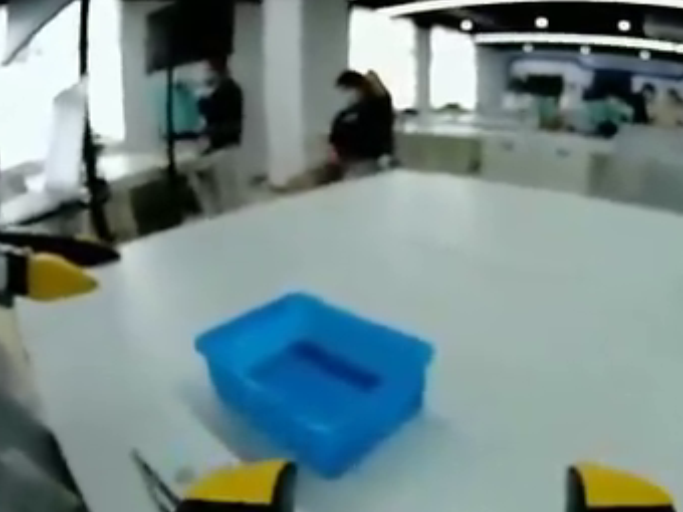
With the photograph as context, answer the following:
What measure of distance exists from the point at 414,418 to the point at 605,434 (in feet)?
0.497

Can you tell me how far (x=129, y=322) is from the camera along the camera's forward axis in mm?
489

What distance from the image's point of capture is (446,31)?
17.111 feet

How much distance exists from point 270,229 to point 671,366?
698mm

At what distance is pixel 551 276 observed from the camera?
535mm

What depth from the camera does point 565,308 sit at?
446 mm

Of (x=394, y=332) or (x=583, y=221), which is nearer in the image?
(x=394, y=332)

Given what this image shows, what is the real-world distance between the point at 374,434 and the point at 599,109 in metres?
5.296

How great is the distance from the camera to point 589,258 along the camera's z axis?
58.3cm

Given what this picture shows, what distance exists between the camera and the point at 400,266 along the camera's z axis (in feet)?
1.988

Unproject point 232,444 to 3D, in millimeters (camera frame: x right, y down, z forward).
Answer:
(-89, 141, 296)

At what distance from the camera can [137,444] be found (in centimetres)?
29.3

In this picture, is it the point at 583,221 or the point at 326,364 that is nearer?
the point at 326,364

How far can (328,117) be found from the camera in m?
4.159

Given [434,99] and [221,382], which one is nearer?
[221,382]

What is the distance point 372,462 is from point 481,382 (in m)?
0.128

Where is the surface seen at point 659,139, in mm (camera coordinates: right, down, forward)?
(1196, -465, 1250)

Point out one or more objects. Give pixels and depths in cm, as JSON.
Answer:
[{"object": "container", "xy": [314, 374], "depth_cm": 37.4}]
